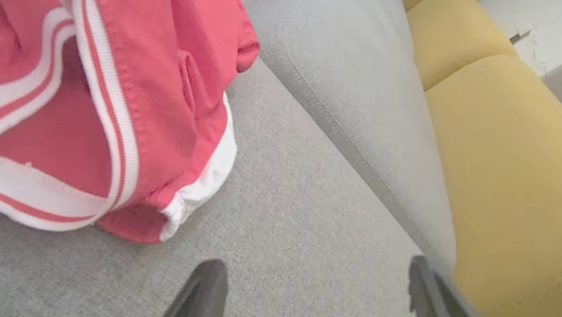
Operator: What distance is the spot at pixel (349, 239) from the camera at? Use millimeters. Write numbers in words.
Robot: three hundred eighty-one millimetres
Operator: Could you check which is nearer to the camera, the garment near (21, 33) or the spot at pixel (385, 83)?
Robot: the garment near (21, 33)
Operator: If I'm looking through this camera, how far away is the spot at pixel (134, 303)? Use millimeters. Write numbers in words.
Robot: two hundred one millimetres
